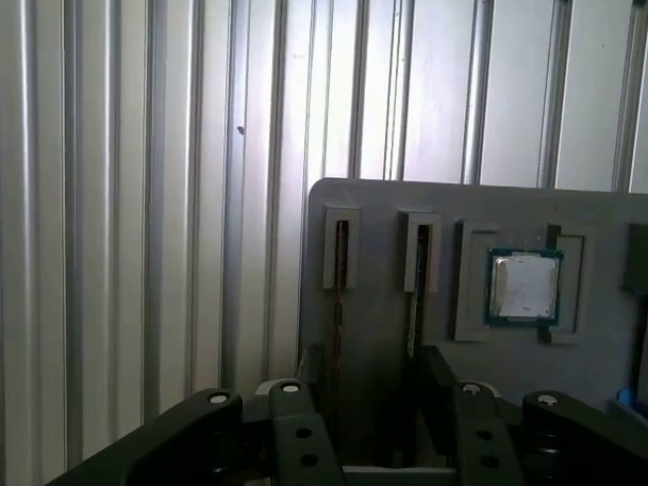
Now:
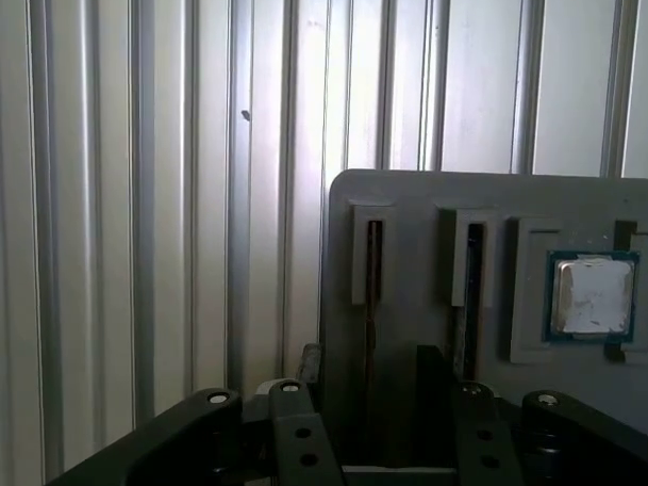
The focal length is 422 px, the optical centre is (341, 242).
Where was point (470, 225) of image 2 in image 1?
[420, 226]
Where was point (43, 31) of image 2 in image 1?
[73, 58]
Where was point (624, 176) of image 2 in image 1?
[556, 187]
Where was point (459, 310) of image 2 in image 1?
[411, 295]
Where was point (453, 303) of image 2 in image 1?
[405, 289]
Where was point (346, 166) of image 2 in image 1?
[323, 175]
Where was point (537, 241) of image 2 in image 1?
[478, 240]
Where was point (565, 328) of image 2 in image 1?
[500, 313]
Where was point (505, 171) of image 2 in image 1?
[457, 181]
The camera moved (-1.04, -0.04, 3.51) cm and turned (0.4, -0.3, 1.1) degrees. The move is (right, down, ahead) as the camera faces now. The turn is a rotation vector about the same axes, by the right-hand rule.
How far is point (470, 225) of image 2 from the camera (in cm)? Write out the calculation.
Match in image 1: (420, 226)
Lens distortion: small
Without the rotation = (420, 226) rotated by (-0.4, 0.3, -1.1) degrees = (422, 227)
Disparity in x = 422 - 470 = -48 px
Pixels from centre = 422 - 341 = 81 px
Depth = (focal length · move right - pixels from centre · move ahead) / disparity = (422 · (-1.04) - 81 · 3.51) / (-48) = (-438.88 - 284.31) / (-48) = -723.19 / (-48) = 15.1 cm
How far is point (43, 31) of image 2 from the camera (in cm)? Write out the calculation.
Match in image 1: (73, 58)
Lens distortion: small
Without the rotation = (73, 58) rotated by (-0.4, 0.3, -1.1) degrees = (73, 67)
Disparity in y = 67 - 31 = 36 px
Pixels from centre = 67 - 242 = -175 px
Depth = (focal length · move down - pixels from centre · move ahead) / disparity = (422 · (-0.04) - (-175) · 3.51) / 36 = (-16.88 - (-614.25)) / 36 = 597.37 / 36 = 16.6 cm
